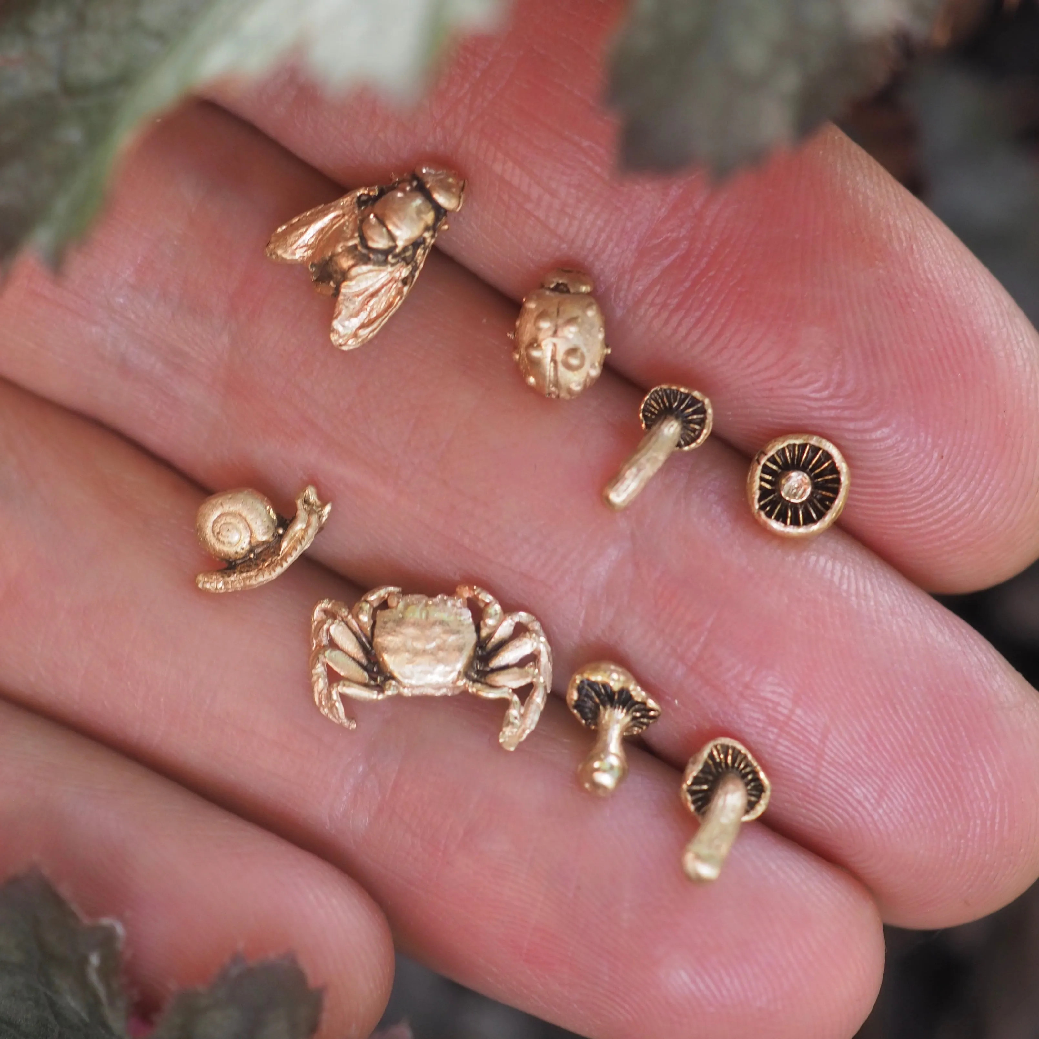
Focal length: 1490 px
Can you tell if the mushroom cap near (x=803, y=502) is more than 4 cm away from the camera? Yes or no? yes
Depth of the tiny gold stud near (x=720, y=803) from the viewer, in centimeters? 7.9 cm
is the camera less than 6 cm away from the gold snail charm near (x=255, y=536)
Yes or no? no
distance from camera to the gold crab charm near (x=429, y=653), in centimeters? 8.1 cm
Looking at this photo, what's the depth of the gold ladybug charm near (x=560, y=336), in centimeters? 7.7 cm
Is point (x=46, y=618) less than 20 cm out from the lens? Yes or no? yes
